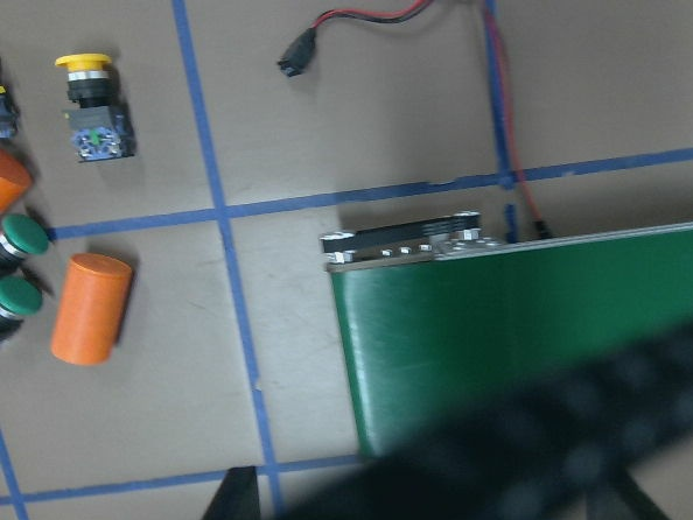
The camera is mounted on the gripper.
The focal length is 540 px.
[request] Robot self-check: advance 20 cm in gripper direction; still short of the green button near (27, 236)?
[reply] yes
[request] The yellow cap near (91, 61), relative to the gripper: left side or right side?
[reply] left
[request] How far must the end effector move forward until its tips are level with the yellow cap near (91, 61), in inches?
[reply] 10.4 in
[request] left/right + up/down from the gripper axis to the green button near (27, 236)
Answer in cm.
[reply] left: 29.5 cm; up: 6.3 cm
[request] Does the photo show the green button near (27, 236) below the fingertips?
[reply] no
